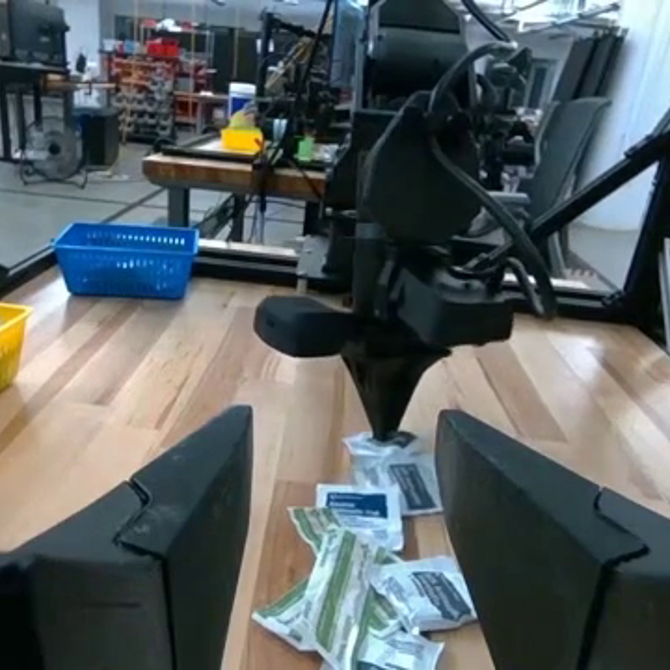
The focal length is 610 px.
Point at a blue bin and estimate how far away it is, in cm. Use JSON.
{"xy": [129, 261], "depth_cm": 65.9}
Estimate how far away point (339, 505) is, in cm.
36.9
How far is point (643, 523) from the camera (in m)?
0.065
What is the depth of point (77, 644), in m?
0.038
